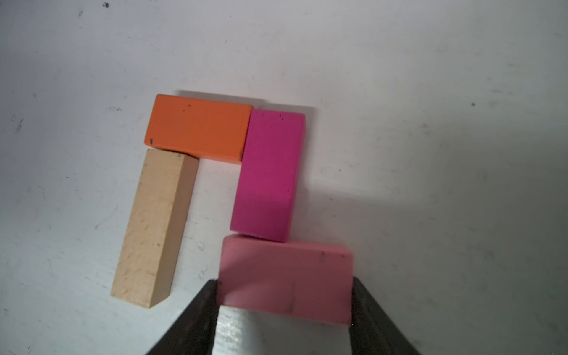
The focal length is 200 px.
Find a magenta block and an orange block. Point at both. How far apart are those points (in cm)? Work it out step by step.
Magenta block: pixel (267, 175), depth ≈ 9.8 cm
Orange block: pixel (198, 127), depth ≈ 10.9 cm
Gap in the image plane ≈ 4.5 cm
Depth gap = 10.9 − 9.8 = 1.1 cm
Distance = √(gap in the image plane² + depth gap²) = √(4.5² + 1.1²) = 4.6 cm
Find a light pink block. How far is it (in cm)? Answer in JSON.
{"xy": [285, 270], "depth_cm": 8.9}
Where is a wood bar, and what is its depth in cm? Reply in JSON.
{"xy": [154, 227], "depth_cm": 10.5}
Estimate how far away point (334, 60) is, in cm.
11.7
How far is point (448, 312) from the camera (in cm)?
9.0
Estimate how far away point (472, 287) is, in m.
0.090
